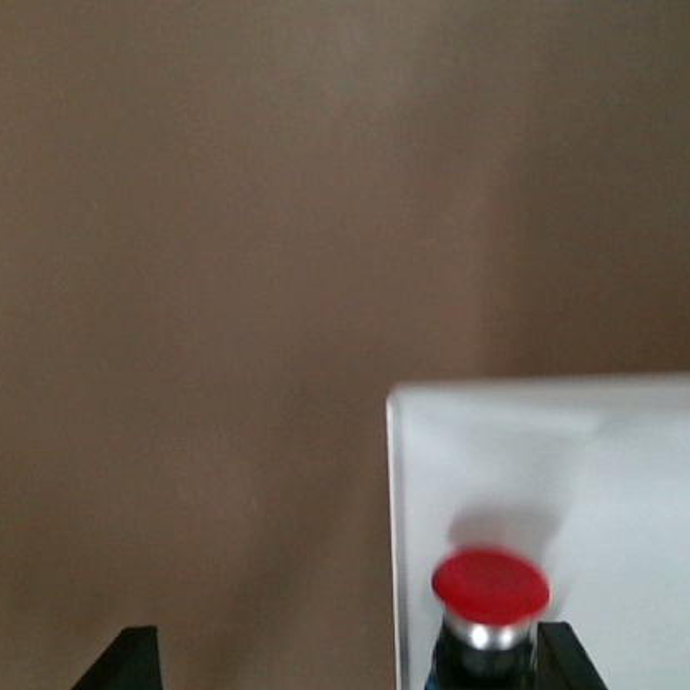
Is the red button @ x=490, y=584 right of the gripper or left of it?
right
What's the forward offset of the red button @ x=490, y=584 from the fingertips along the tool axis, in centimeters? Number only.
5.6
